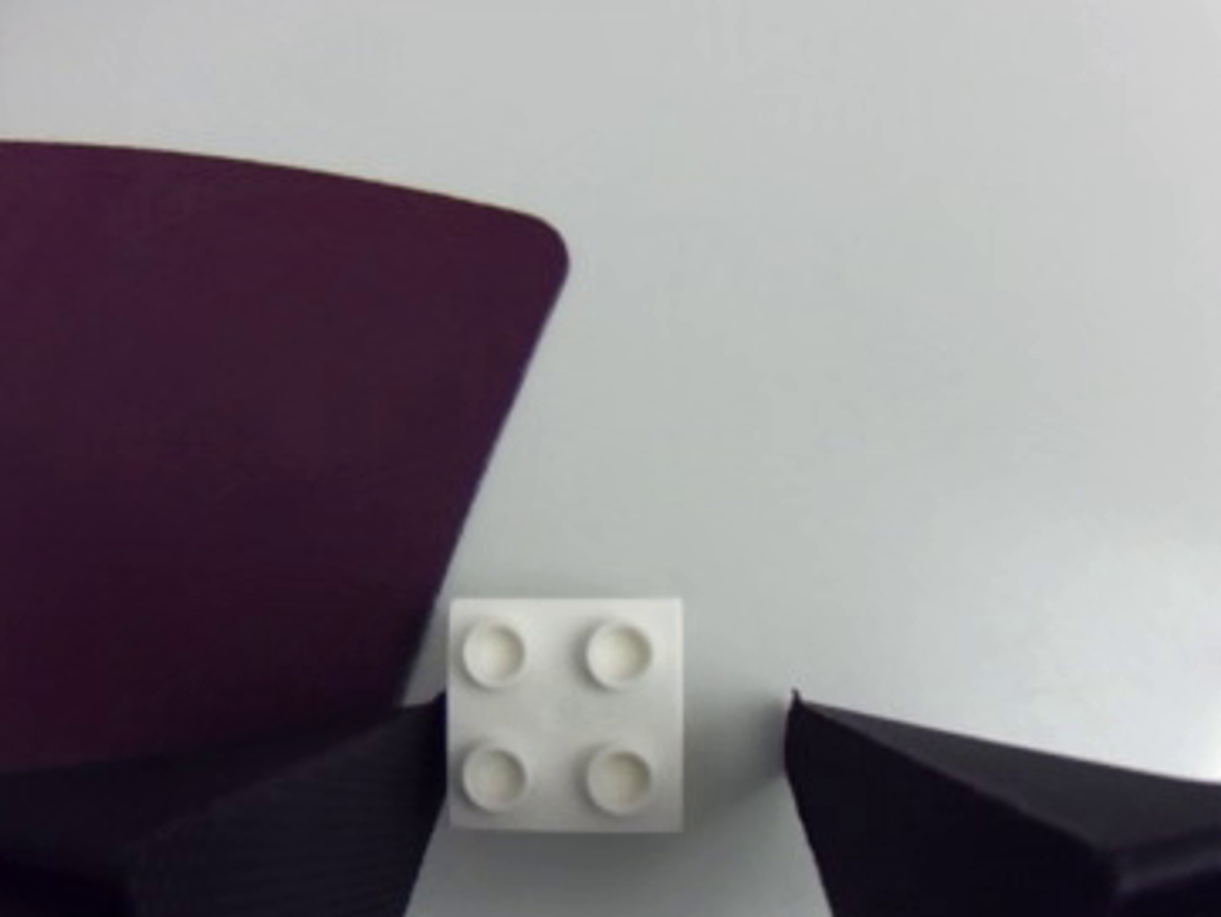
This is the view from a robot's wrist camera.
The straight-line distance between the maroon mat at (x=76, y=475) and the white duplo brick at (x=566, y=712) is 11.1 cm.
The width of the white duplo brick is 3.2 cm.
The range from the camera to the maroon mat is 12.7 cm.
